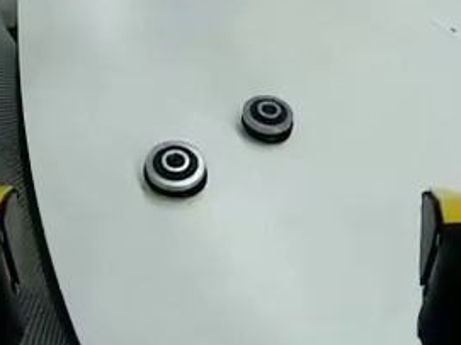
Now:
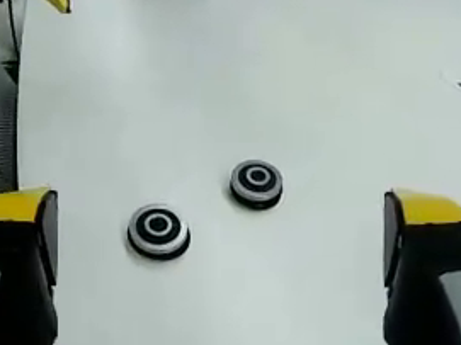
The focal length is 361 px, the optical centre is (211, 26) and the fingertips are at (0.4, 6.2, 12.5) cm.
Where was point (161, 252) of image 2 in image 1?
[179, 189]
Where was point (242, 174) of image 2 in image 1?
[253, 108]
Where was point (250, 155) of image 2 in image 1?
[260, 91]
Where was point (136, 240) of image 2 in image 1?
[153, 177]
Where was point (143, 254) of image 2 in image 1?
[161, 192]
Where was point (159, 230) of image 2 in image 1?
[176, 166]
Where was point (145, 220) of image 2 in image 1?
[162, 156]
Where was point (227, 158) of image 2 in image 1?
[235, 96]
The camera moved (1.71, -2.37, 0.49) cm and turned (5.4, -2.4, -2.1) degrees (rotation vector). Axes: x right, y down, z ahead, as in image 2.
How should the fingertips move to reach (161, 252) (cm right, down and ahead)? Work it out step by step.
In image 1: (179, 189)
Lens distortion: too large to triangulate
Depth by eye ~ 20.5 cm
Right of the camera ~ -3.3 cm
Down from the camera ~ 15.1 cm
Offset = (right, down, depth) - fingertips = (-3.3, 15.1, 20.5) - (0.4, 6.2, 12.5) = (-3.7, 8.9, 8.0) cm
Between the fingers? no
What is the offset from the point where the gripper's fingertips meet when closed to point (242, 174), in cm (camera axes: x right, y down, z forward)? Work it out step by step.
In image 1: (253, 108)
Lens distortion: too large to triangulate
Depth by eye ~ 27.1 cm
Right of the camera ~ 2.5 cm
Down from the camera ~ 11.8 cm
Offset = (right, down, depth) - fingertips = (2.5, 11.8, 27.1) - (0.4, 6.2, 12.5) = (2.1, 5.6, 14.6) cm
Between the fingers? no
